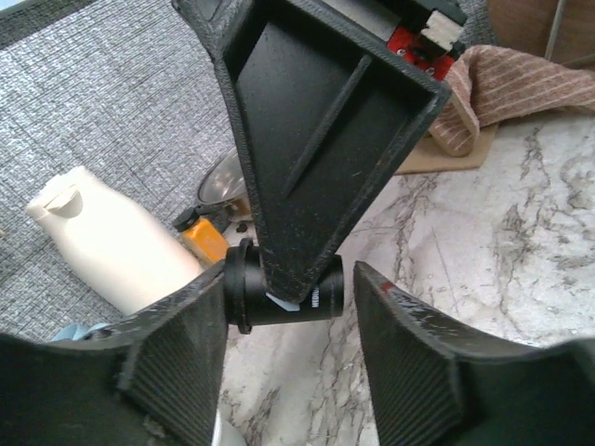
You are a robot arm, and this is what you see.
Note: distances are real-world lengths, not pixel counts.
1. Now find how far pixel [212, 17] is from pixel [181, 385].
Just about 3.7 inches.
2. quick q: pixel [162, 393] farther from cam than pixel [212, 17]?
No.
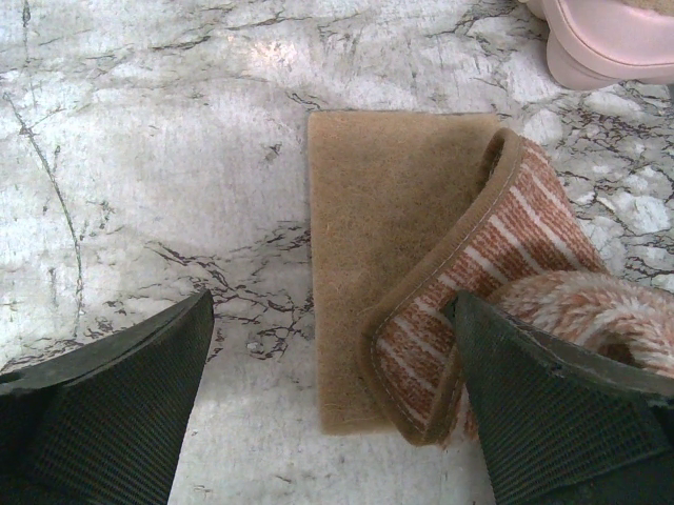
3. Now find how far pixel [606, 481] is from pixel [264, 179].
Just about 6.8 inches.
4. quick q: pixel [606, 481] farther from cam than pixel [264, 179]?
No.
